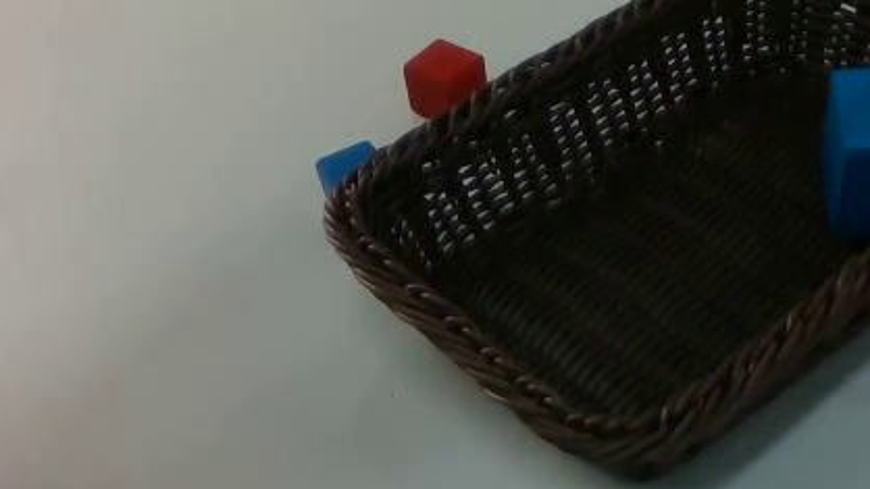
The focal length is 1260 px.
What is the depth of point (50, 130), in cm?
66.1
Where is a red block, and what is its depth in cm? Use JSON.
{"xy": [444, 73], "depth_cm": 62.6}
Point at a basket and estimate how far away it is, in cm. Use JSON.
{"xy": [602, 234], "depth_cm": 56.5}
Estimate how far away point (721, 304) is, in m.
0.53
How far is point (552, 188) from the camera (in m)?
0.57
